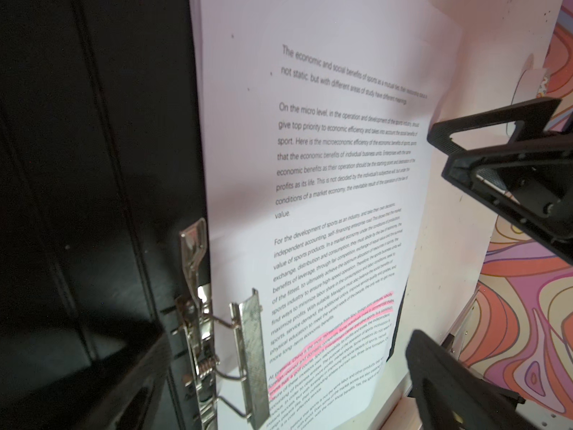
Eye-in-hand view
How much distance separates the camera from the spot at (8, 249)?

About 6.1 cm.

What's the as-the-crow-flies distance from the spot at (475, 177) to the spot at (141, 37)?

About 16.8 cm.

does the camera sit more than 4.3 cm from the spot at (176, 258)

Yes.

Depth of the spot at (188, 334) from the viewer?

About 9.9 cm.

